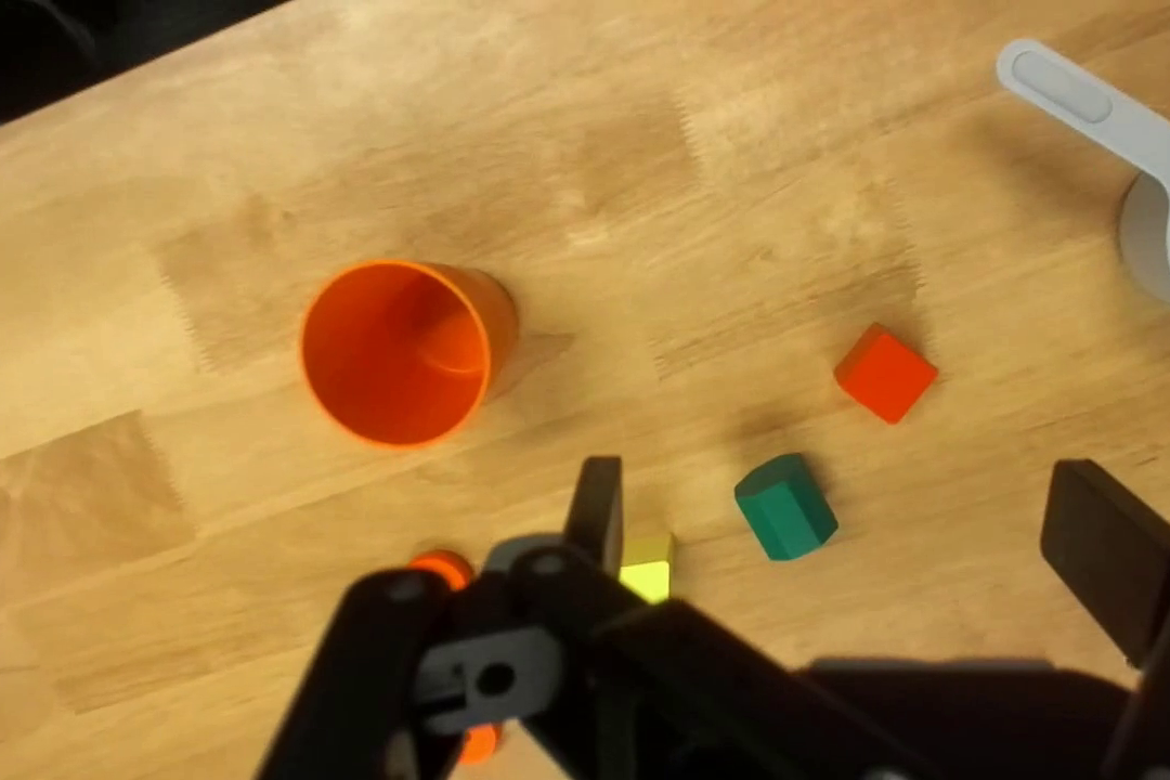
the green block at 789,508 aperture needed: 3.9 centimetres
direct distance the yellow block at 646,566–the grey pot at 1148,233: 26.3 centimetres
farther from camera (the yellow block at 646,566 vs the grey pot): The yellow block
d(the green block at 789,508, the red-orange block at 887,373): 7.7 centimetres
